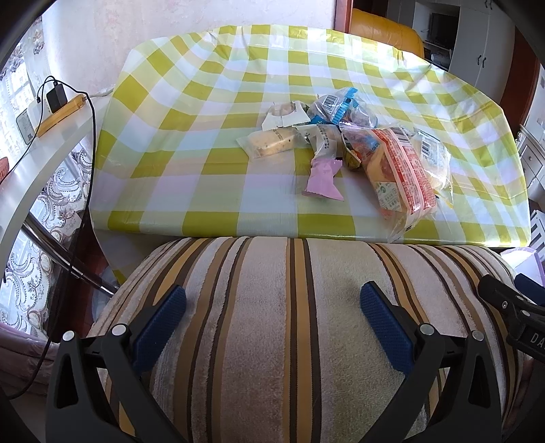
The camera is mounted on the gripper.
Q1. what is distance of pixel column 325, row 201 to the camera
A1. The distance from the camera to pixel column 325, row 201 comes out to 213 mm.

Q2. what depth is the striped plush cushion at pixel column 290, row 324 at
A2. In camera coordinates, the striped plush cushion at pixel column 290, row 324 has a depth of 97 mm.

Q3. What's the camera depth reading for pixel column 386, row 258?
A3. The estimated depth of pixel column 386, row 258 from the camera is 136 mm.

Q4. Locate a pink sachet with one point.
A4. column 324, row 181

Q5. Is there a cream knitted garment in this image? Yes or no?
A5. no

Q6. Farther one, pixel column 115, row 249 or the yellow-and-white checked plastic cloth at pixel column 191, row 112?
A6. In this photo, of pixel column 115, row 249 and the yellow-and-white checked plastic cloth at pixel column 191, row 112, the more distant one is the yellow-and-white checked plastic cloth at pixel column 191, row 112.

